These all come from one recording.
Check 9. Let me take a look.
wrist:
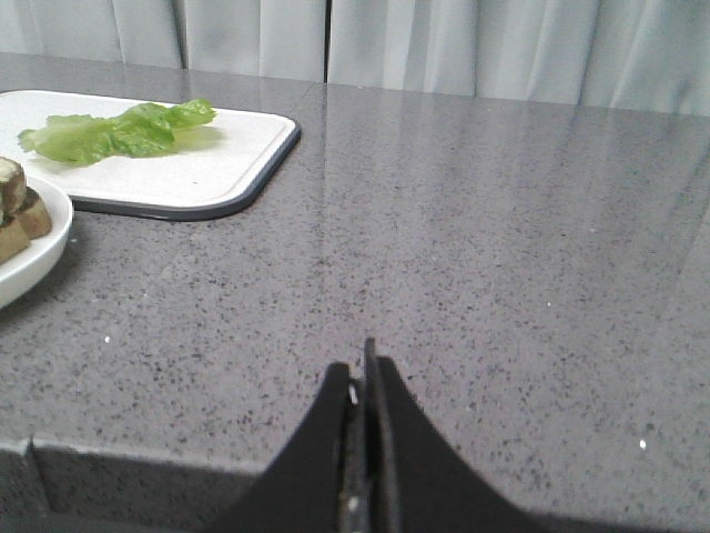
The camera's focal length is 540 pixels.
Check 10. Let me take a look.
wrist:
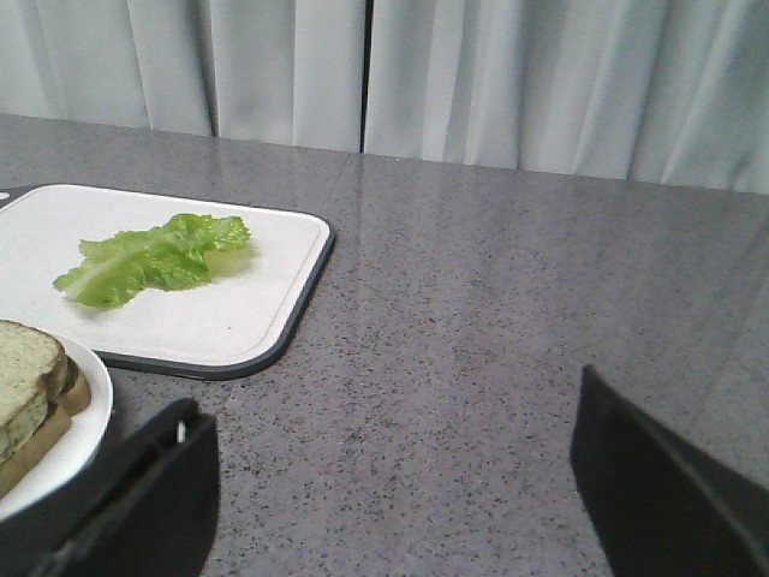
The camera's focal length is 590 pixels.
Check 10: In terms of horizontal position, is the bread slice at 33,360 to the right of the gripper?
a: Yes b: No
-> b
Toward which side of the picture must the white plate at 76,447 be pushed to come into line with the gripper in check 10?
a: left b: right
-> b
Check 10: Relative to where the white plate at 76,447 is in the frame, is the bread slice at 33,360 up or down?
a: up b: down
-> a
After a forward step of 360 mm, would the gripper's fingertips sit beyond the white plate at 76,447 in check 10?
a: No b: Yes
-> b
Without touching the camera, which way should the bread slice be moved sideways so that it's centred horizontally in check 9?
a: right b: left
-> a
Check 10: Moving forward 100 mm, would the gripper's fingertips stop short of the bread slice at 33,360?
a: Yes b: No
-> a
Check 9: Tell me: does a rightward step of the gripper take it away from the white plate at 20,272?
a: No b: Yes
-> b
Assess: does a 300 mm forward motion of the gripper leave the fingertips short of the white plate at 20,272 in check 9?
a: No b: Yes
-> a
